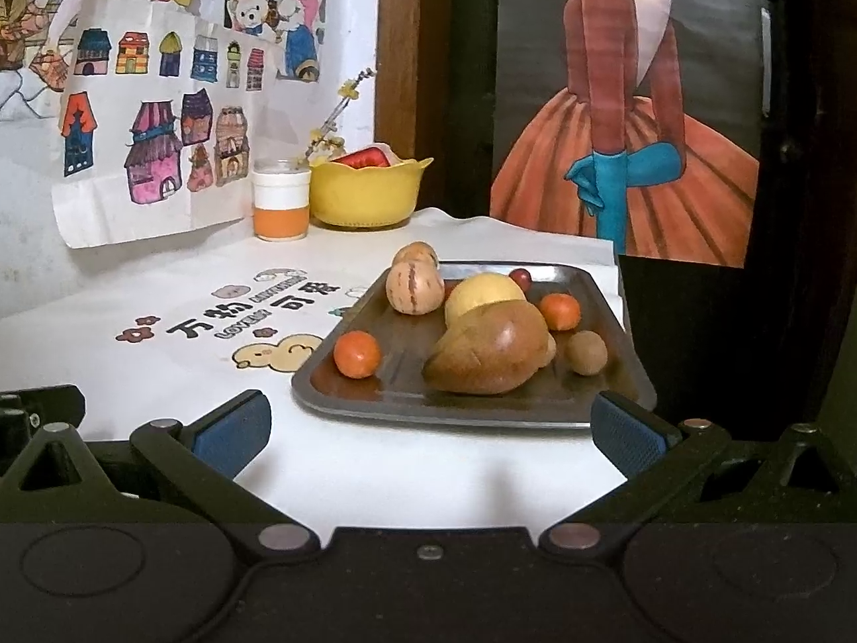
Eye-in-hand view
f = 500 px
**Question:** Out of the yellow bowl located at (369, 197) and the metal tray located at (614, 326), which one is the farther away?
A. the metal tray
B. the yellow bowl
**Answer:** B

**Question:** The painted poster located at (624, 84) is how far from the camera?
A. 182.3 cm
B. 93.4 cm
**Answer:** B

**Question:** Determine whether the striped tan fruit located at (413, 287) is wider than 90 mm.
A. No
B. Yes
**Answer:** A

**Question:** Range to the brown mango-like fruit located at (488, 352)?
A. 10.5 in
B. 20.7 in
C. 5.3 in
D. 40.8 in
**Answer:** A

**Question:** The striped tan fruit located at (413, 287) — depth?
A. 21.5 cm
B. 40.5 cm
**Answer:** B

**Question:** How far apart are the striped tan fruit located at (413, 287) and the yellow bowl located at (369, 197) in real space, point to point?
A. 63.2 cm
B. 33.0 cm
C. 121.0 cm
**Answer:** B

